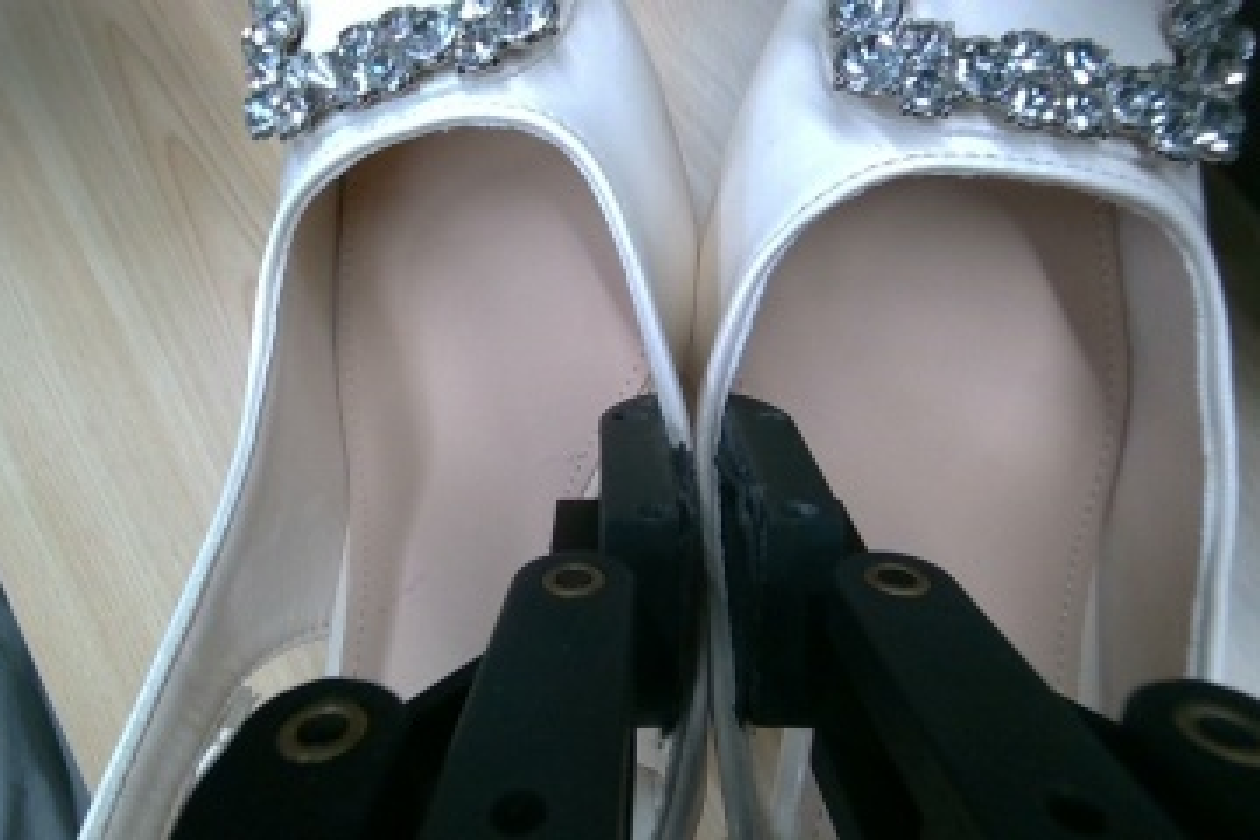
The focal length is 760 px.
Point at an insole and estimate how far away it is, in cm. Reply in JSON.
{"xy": [488, 341], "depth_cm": 15.2}
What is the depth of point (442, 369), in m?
0.153
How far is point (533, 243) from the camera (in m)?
0.147
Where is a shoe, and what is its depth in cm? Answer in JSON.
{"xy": [957, 278], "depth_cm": 13.8}
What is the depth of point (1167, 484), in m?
0.115
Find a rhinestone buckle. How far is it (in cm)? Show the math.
Pixel: (1041, 78)
Edge pixels: (834, 80), (1247, 80)
Apparent size = 1247 − 834 = 413 px
Actual size ≈ 5.2 cm
Distance from the camera = focal length × actual size / apparent size = 760 × 5.2 / 413 = 9.6 cm
